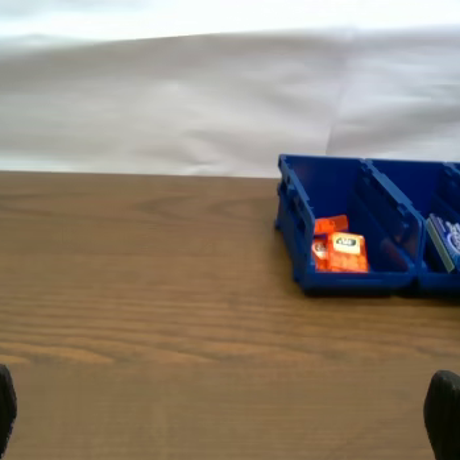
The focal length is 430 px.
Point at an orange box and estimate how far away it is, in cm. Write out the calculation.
Pixel: (347, 244)
Edge pixels: (328, 252), (365, 252)
Span in the image = 365 − 328 = 37 px
Real span ≈ 3.5 cm
Depth = focal length × real span ÷ span in the image = 430 × 3.5 ÷ 37 = 40.7 cm
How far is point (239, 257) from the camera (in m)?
0.451
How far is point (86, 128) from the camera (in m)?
0.578
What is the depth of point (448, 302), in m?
0.404
